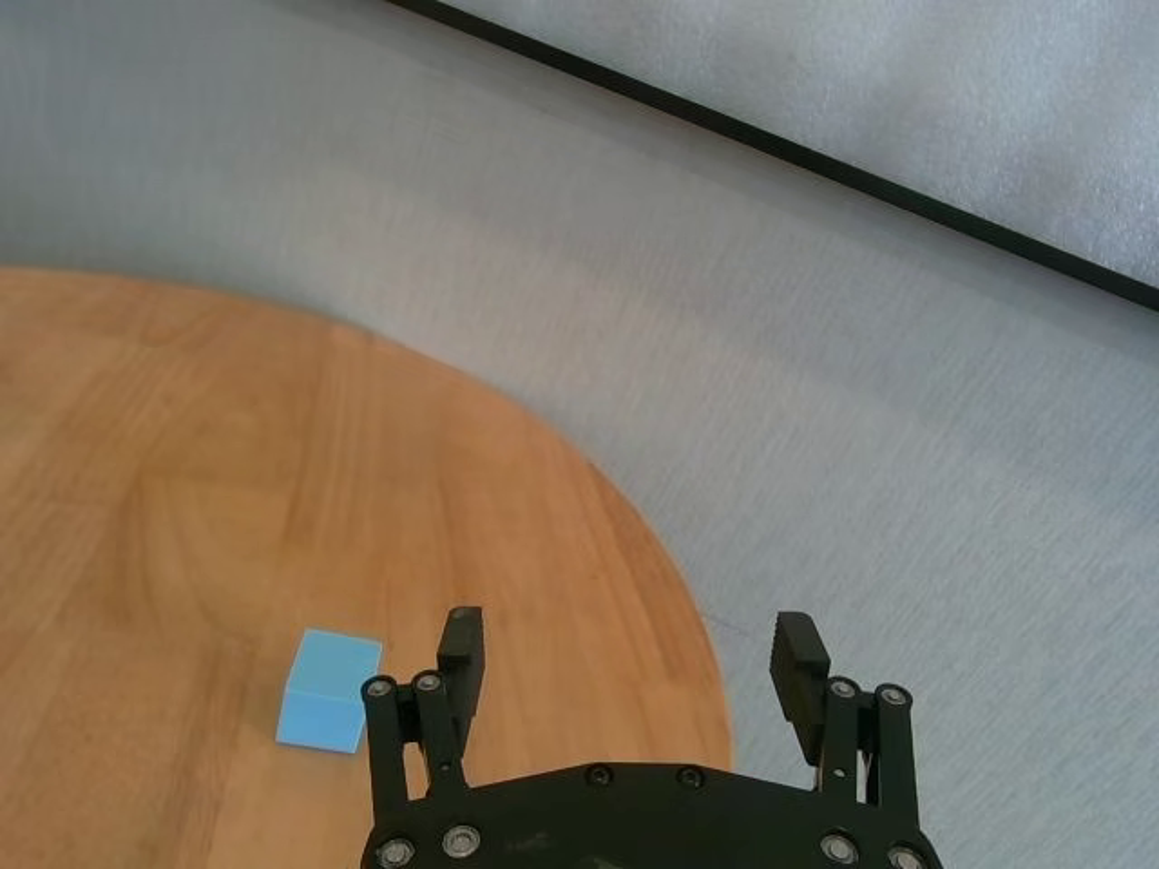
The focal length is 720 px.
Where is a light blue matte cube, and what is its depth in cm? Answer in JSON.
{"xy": [323, 716], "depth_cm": 25.9}
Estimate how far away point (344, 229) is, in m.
0.564
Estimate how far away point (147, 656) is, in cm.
27.6
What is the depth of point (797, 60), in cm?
41.8
